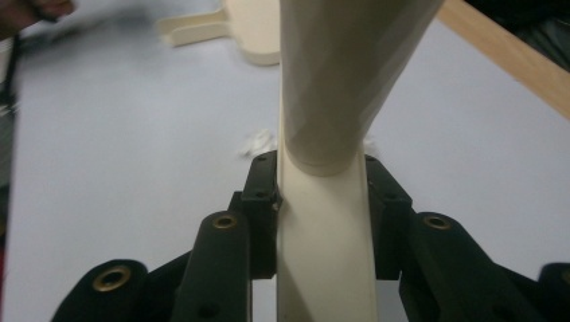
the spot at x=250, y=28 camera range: 36.7cm
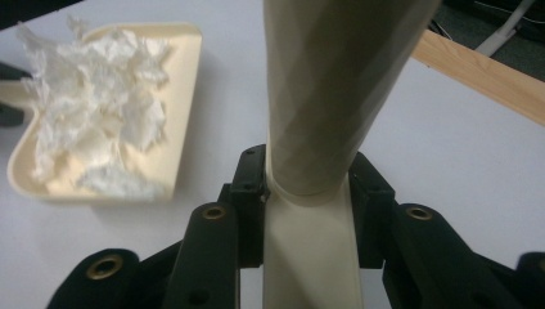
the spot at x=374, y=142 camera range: 25.0cm
